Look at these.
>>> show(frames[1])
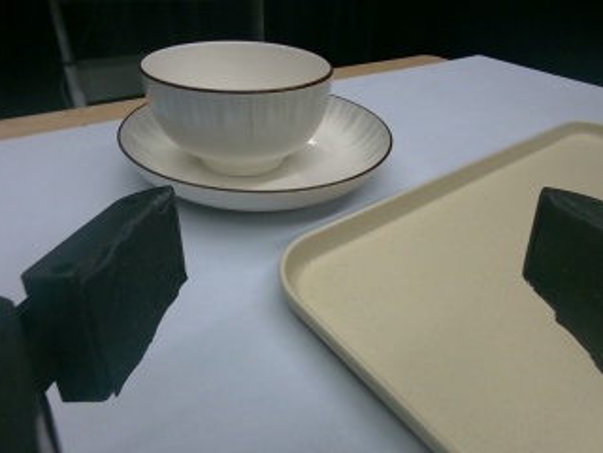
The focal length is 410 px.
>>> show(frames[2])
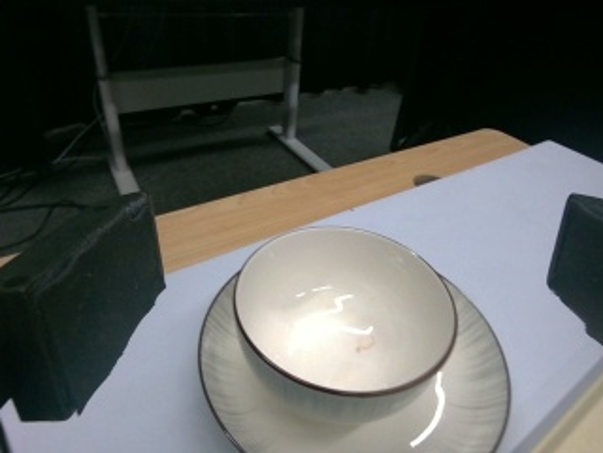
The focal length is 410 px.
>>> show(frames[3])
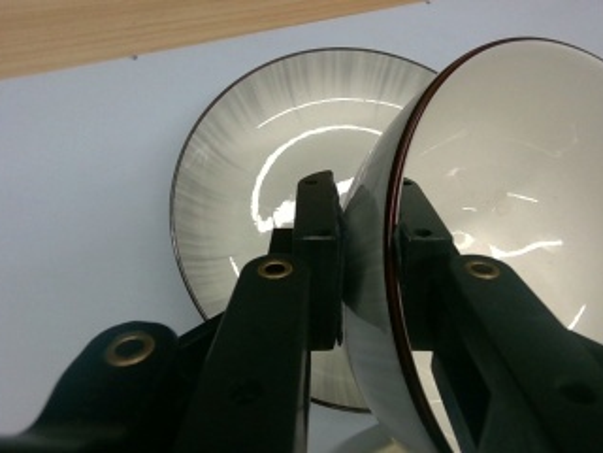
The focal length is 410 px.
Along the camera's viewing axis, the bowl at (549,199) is 127 mm out.
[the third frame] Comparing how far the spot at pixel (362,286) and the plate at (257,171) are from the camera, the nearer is the spot at pixel (362,286).
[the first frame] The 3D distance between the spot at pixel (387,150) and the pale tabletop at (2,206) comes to 232 mm.
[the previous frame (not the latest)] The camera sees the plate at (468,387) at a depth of 241 mm.
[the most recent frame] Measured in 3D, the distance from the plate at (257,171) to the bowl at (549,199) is 139 mm.
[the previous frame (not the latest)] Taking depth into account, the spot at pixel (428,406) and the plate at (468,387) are 27 mm apart.
